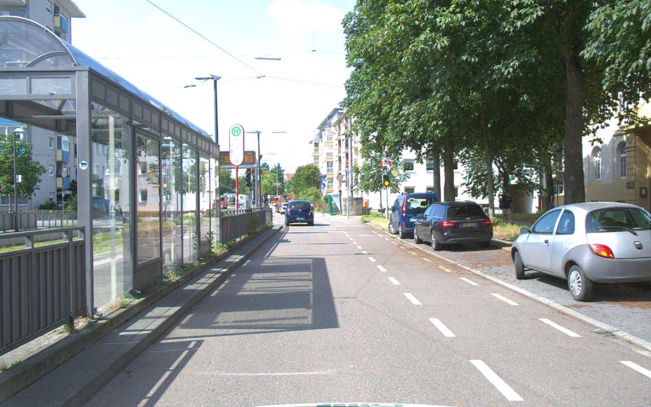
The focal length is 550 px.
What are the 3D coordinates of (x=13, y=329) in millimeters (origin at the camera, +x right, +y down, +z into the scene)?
(-2445, 946, 4222)

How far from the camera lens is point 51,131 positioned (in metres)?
8.23

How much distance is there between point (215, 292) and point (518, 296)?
5.03m

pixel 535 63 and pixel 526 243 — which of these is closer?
pixel 526 243

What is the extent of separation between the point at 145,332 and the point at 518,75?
32.6ft

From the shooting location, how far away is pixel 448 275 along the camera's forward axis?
11597 millimetres

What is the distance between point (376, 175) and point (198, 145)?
96.5 ft

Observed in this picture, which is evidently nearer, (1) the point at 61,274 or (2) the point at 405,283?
(1) the point at 61,274

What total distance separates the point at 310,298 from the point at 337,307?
2.80ft

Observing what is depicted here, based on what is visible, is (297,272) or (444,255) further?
(444,255)

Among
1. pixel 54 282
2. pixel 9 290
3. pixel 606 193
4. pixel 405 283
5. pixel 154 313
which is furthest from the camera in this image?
pixel 606 193

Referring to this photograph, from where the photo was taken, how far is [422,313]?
7.62 m

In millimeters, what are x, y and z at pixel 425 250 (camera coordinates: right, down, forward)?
(3065, 1549, 17758)

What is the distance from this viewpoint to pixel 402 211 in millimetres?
22319

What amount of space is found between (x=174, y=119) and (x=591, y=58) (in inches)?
298

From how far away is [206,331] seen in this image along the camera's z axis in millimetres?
6512

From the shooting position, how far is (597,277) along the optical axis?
8.11m

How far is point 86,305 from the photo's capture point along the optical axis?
18.3 ft

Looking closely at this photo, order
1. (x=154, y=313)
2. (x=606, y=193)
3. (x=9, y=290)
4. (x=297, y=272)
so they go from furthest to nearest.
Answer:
(x=606, y=193) > (x=297, y=272) > (x=154, y=313) > (x=9, y=290)

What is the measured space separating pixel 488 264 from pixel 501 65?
447 centimetres

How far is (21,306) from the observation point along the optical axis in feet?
14.3

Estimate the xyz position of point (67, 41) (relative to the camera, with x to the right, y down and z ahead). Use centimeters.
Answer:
(-287, -165, 598)

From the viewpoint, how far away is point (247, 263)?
13.6 metres
